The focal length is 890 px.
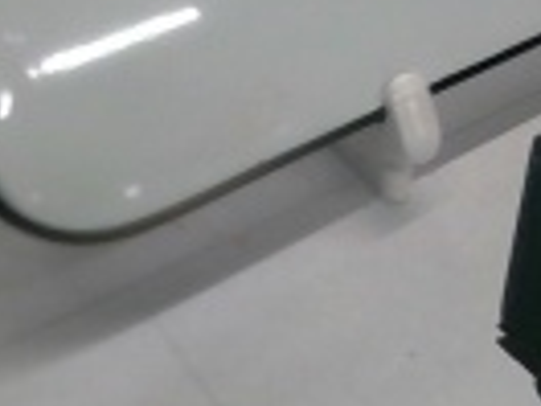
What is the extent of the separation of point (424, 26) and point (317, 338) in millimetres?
84

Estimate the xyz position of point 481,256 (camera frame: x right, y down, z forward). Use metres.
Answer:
(0.055, 0.014, 0.240)

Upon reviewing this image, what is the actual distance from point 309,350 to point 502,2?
0.358 ft

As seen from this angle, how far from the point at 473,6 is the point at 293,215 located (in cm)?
7.2

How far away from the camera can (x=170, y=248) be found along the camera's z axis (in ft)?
0.73

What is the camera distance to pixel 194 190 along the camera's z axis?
199 mm

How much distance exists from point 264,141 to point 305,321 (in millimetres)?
44

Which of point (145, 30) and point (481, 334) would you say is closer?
point (145, 30)

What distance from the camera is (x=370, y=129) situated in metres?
0.24

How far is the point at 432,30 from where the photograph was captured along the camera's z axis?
23.5 cm

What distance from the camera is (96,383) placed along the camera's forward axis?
0.19 m

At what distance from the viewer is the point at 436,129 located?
0.758ft

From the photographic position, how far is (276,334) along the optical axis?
0.21 meters

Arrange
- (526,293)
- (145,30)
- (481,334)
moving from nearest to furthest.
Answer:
(526,293) → (145,30) → (481,334)

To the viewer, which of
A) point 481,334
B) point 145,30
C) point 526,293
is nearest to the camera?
point 526,293

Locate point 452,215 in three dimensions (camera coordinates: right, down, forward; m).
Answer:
(0.049, 0.004, 0.247)

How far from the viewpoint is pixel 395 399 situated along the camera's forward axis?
0.21 metres

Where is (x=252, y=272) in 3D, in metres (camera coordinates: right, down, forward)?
(-0.005, 0.018, 0.222)

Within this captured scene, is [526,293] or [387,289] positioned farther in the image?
[387,289]

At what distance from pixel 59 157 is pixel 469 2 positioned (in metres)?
0.12

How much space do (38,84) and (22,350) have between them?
61 millimetres

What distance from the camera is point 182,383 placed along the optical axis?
0.20 meters

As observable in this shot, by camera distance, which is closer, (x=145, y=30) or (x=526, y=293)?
(x=526, y=293)
